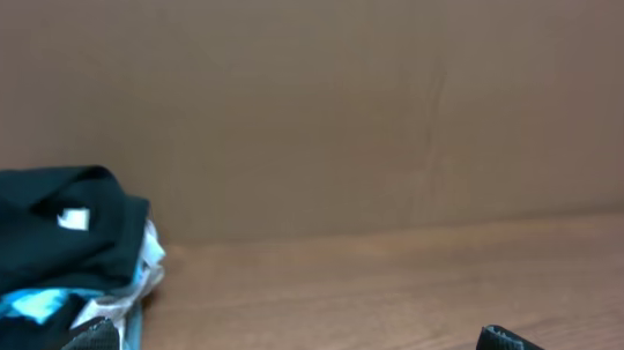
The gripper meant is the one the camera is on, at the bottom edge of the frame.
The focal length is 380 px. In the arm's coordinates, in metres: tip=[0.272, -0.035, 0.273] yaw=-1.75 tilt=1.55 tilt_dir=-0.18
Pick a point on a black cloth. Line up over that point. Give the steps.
Black cloth: at (2, 250)
Where the gripper would land: below the image
Gap right in the image ≈ -0.264 m
Gap up in the image ≈ 0.211 m
Image right, in the arm's axes = (cos(yaw), sin(yaw)) = (cos(-1.75), sin(-1.75)) = (-0.178, -0.984)
Image up, in the arm's axes = (-sin(yaw), cos(yaw)) = (0.984, -0.178)
Move = gap right * image right + gap up * image up = -0.264 * (-0.178, -0.984) + 0.211 * (0.984, -0.178) = (0.255, 0.222) m
Target = tip + move = (0.272, -0.035) + (0.255, 0.222) = (0.527, 0.187) m
Length of the move = sqrt(0.255^2 + 0.222^2) = 0.338 m
Lined up before the move (within 0.02 m)? 0.338 >= 0.02, so no
